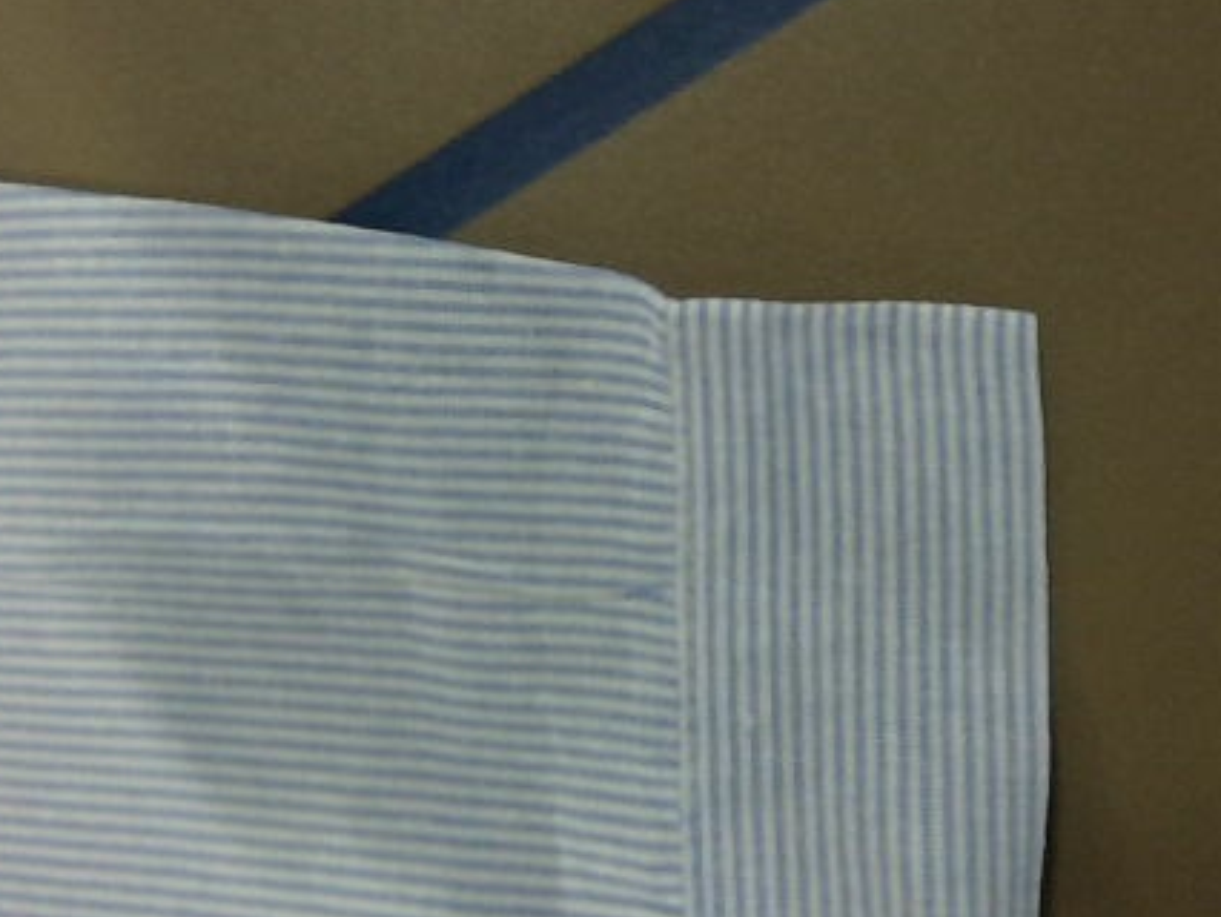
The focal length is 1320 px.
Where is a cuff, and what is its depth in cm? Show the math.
Pixel: (867, 634)
Endpoints: (686, 671), (1047, 667)
Span in the image = √((1047 - 686)² + (671 - 667)²) = 361 px
Actual span ≈ 4.4 cm
Distance = focal length × actual span / span in the image = 1320 × 4.4 / 361 = 16.1 cm
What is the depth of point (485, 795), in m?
0.170
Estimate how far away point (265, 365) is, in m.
0.174
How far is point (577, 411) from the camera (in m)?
0.168
